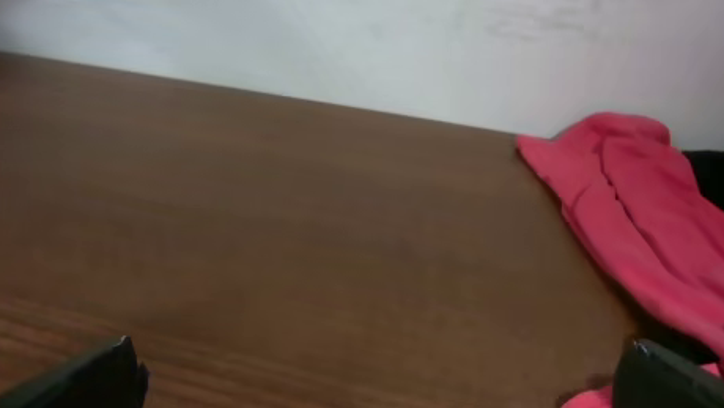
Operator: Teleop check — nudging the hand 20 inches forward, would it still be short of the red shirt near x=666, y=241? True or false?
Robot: false
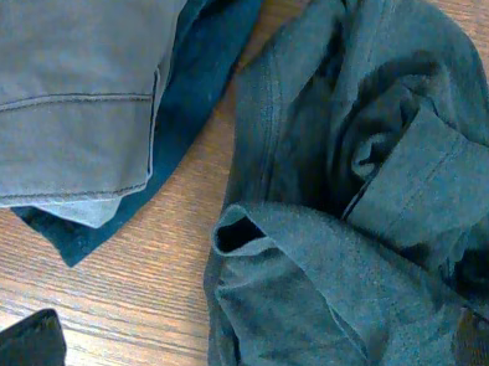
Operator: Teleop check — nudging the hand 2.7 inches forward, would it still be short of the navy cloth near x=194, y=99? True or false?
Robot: true
